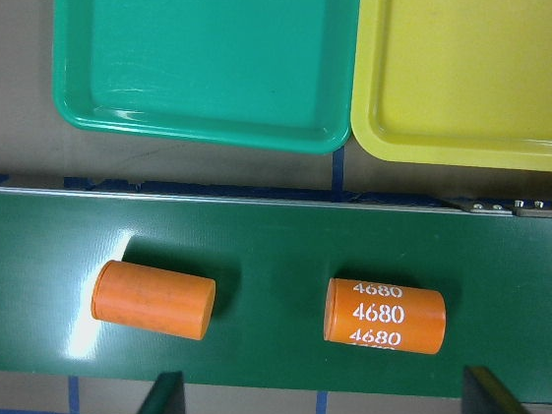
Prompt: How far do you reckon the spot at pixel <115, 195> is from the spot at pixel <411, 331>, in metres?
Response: Approximately 0.238 m

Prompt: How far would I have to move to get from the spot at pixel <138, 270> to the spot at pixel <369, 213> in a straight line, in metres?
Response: Approximately 0.175 m

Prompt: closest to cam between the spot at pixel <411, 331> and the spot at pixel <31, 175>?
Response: The spot at pixel <411, 331>

